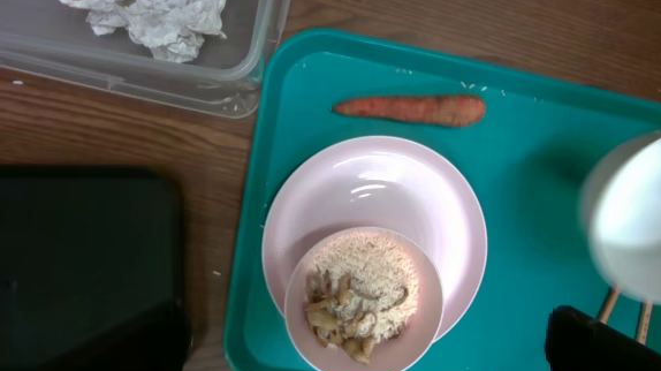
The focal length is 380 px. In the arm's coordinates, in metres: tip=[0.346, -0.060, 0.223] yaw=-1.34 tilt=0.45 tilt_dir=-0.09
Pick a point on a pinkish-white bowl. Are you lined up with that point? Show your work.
Pinkish-white bowl: pixel (397, 353)
Going straight down, the gripper lands at: (327, 219)
Error right in the image ≈ 0.056 m
Error up in the image ≈ -0.107 m
Image right, in the arm's axes = (cos(yaw), sin(yaw)) = (cos(-1.34), sin(-1.34)) = (0.229, -0.973)
Image up, in the arm's axes = (-sin(yaw), cos(yaw)) = (0.973, 0.229)
Move = error right × image right + error up × image up = 0.056 × (0.229, -0.973) + (-0.107) × (0.973, 0.229) = (-0.091, -0.079) m
New position = tip + move = (0.346, -0.060) + (-0.091, -0.079) = (0.255, -0.139) m
Length of the move = √((-0.091)² + (-0.079)²) = 0.121 m
Lined up (within 0.02 m)? 0.121 ≥ 0.02, so no
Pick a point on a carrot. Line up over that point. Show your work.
Carrot: pixel (456, 110)
Going straight down, the gripper lands at: (327, 219)
Error right in the image ≈ 0.101 m
Error up in the image ≈ 0.090 m
Image right, in the arm's axes = (cos(yaw), sin(yaw)) = (cos(-1.34), sin(-1.34)) = (0.229, -0.973)
Image up, in the arm's axes = (-sin(yaw), cos(yaw)) = (0.973, 0.229)
Move = error right × image right + error up × image up = 0.101 × (0.229, -0.973) + 0.090 × (0.973, 0.229) = (0.111, -0.078) m
New position = tip + move = (0.346, -0.060) + (0.111, -0.078) = (0.457, -0.138) m
Length of the move = √(0.111² + (-0.078)²) = 0.136 m
Already lined up (within 0.02 m)? 0.136 ≥ 0.02, so no
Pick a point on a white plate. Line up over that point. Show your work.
White plate: pixel (377, 181)
Going straight down, the gripper lands at: (327, 219)
Error right in the image ≈ 0.042 m
Error up in the image ≈ 0.032 m
Image right, in the arm's axes = (cos(yaw), sin(yaw)) = (cos(-1.34), sin(-1.34)) = (0.229, -0.973)
Image up, in the arm's axes = (-sin(yaw), cos(yaw)) = (0.973, 0.229)
Move = error right × image right + error up × image up = 0.042 × (0.229, -0.973) + 0.032 × (0.973, 0.229) = (0.041, -0.034) m
New position = tip + move = (0.346, -0.060) + (0.041, -0.034) = (0.387, -0.094) m
Length of the move = √(0.041² + (-0.034)²) = 0.053 m
Already lined up (within 0.02 m)? 0.053 ≥ 0.02, so no
